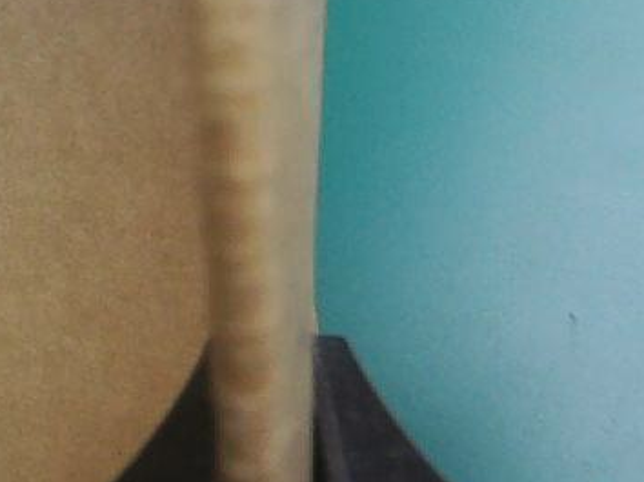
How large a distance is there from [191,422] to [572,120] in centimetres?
35.5

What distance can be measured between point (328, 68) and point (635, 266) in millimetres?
174

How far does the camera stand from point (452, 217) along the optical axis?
1.362ft

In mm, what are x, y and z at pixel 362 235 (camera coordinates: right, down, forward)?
(19, -3, 421)

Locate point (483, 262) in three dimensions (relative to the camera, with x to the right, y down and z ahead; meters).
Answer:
(0.071, 0.009, 0.405)

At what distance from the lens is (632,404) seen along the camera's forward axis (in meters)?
0.373

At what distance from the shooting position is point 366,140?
0.437m

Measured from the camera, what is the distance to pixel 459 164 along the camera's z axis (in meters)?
0.423

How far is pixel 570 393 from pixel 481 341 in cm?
4.0

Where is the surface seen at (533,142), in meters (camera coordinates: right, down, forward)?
(0.097, -0.045, 0.418)

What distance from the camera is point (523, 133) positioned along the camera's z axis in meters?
0.421

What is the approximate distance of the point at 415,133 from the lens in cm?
43.3

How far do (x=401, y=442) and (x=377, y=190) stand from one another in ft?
1.110

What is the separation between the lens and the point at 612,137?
411 millimetres

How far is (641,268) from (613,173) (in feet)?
0.145

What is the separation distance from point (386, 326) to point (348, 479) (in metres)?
0.320

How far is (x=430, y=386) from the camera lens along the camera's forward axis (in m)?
0.392

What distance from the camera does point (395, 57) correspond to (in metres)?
0.449
